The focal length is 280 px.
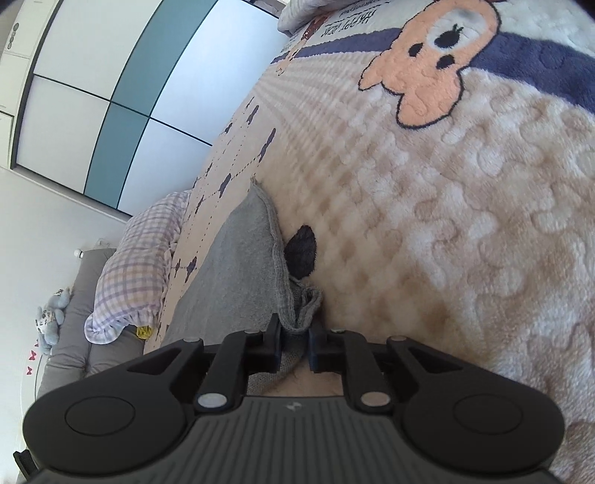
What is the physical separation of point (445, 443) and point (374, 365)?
0.03m

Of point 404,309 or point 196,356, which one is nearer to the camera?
point 196,356

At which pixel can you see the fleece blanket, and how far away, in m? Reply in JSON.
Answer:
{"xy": [465, 223], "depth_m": 0.091}

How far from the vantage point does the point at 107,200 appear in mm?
1616

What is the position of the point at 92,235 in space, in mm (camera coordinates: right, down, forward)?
(-1298, -105, 1447)

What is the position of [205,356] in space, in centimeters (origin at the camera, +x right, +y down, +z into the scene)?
(-2.9, 3.5, 8.4)

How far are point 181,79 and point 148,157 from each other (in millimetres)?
538

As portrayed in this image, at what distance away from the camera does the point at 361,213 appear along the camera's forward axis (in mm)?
149

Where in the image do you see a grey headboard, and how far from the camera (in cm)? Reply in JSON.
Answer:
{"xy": [78, 320], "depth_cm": 83.8}

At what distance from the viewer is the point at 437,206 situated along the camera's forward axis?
4.18 inches

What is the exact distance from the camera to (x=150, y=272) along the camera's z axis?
32.66 inches

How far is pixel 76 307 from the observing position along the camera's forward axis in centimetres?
87.9

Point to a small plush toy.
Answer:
(52,317)

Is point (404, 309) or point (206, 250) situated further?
point (206, 250)

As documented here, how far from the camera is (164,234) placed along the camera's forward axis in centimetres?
100.1

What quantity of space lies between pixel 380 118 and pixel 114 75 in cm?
174.1

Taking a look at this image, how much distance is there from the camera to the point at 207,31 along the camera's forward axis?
3.611 feet

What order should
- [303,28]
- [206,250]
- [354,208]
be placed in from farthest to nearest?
[303,28], [206,250], [354,208]

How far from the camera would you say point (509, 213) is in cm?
7.5

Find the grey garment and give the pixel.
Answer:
(242, 268)

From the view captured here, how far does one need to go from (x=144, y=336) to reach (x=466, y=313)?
1.03m
